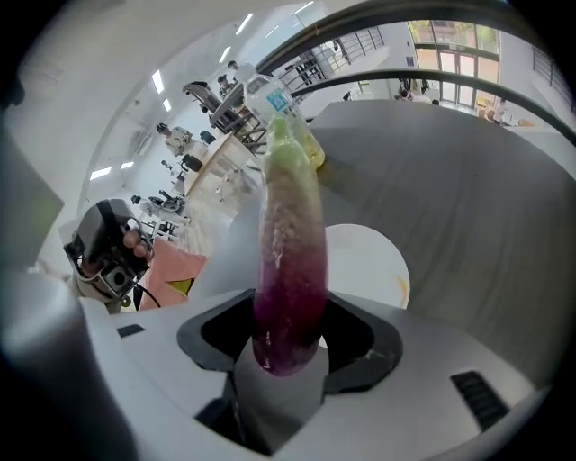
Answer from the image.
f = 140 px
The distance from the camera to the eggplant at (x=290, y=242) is 7 cm.
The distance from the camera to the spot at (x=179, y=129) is 136 cm.
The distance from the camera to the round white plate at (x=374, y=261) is 13 cm.
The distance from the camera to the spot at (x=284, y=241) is 7 cm.
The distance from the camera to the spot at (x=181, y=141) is 144 cm.
